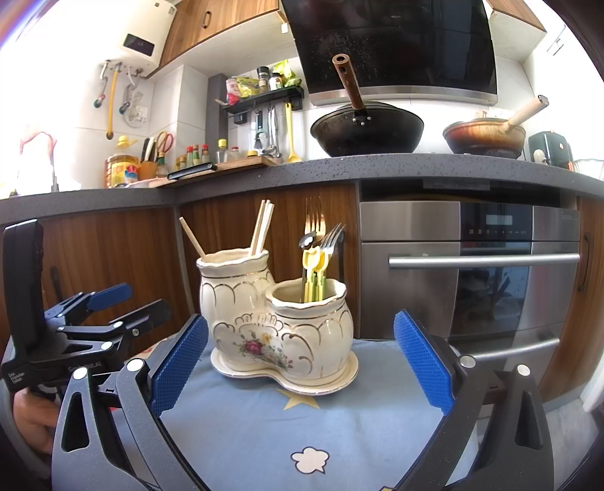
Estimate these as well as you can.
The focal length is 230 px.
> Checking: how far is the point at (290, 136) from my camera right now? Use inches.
Close to 37.4 inches.
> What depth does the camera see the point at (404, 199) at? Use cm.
Approximately 40.4 centimetres.
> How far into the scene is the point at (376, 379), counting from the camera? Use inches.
Somewhere near 9.1 inches.
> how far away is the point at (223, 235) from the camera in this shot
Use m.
Maybe 0.537 metres.
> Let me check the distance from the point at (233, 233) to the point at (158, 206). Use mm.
About 218 millimetres.
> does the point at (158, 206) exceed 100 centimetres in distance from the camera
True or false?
False.
